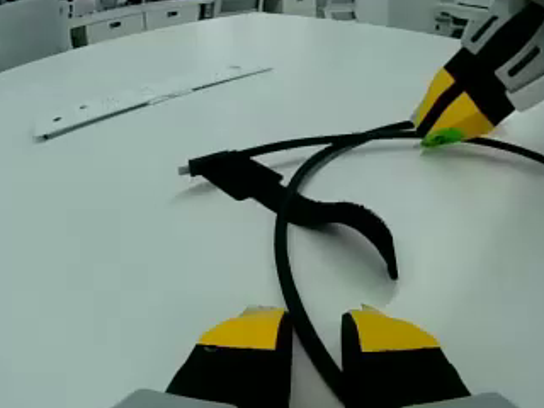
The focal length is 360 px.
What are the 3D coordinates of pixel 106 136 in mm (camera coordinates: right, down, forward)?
(-147, -53, 288)

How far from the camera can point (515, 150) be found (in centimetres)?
21.6

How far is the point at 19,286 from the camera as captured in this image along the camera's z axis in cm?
14.7

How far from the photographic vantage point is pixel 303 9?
9.098 feet

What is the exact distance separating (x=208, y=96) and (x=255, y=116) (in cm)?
8.4

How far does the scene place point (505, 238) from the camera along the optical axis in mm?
155

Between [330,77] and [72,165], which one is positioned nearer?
[72,165]

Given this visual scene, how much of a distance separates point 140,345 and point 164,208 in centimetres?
9.1

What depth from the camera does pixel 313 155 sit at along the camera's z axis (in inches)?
8.87

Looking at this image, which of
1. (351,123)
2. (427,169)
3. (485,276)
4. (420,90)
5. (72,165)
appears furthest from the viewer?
(420,90)

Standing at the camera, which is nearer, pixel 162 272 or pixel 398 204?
pixel 162 272

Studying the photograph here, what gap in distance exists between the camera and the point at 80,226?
187mm

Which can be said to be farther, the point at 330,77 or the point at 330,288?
the point at 330,77

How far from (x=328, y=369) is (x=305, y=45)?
551 millimetres

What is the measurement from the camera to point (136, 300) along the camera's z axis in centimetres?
14.6

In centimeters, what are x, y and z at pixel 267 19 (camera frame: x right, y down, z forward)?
(-2.0, -50.1, 89.1)

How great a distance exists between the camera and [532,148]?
0.226 meters

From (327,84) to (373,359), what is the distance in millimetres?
334

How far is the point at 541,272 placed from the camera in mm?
132

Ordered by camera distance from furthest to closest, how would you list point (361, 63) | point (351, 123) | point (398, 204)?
point (361, 63)
point (351, 123)
point (398, 204)

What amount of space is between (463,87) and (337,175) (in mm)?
106

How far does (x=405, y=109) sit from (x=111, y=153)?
0.838ft

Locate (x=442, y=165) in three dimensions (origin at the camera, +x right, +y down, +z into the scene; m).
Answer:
(0.113, -0.023, 0.218)
